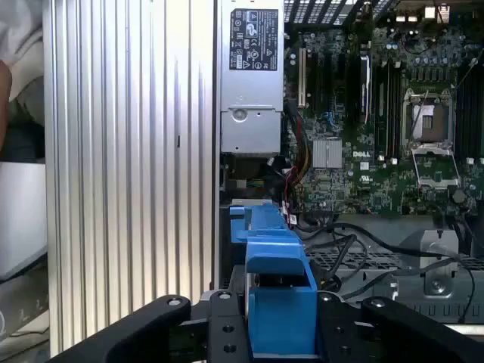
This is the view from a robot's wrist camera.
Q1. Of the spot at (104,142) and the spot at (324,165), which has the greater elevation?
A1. the spot at (324,165)

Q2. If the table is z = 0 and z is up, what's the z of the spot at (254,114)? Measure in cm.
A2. 16.3 cm

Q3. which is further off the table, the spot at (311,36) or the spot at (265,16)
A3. the spot at (265,16)

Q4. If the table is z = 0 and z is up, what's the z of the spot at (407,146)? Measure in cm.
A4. 2.1 cm

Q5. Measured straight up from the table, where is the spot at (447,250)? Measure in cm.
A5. 9.9 cm

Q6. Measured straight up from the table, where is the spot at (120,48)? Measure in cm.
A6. 0.0 cm

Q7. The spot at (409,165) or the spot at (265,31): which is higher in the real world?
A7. the spot at (265,31)

